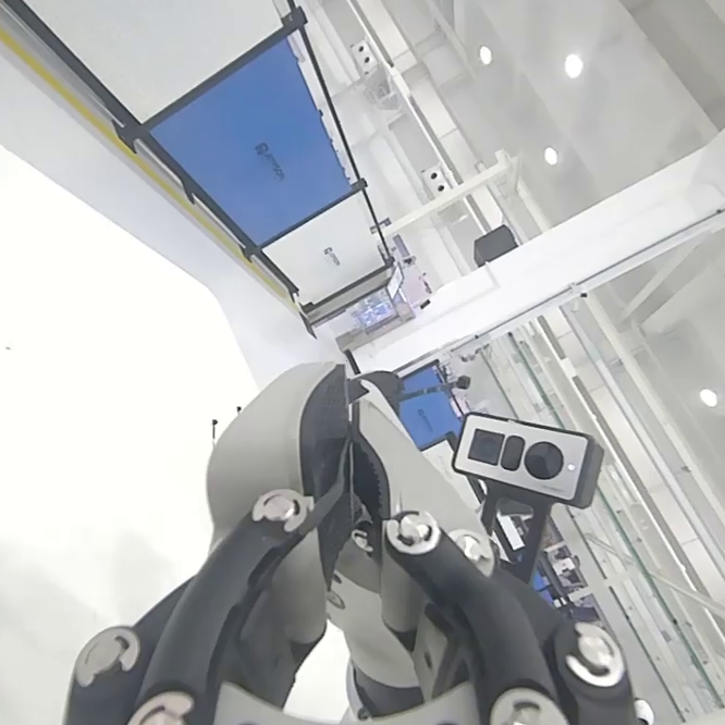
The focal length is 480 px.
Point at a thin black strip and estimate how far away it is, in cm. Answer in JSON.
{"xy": [295, 20], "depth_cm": 175.3}
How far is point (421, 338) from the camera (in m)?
3.198
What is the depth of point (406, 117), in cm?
472.6
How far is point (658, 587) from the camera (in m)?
4.624
